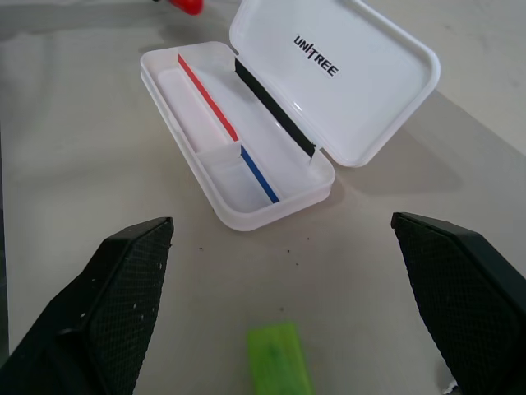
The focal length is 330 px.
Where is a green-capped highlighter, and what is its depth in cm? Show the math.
Pixel: (278, 366)
Opposite edges: (251, 368), (303, 357)
Apparent span = √((303 - 251)² + (368 - 357)²) = 53 px
Physical span ≈ 2.7 cm
Depth = focal length × physical span / apparent span = 330 × 2.7 / 53 = 16.8 cm
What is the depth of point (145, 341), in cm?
7.7
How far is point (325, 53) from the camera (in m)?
0.238
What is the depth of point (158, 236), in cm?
8.9
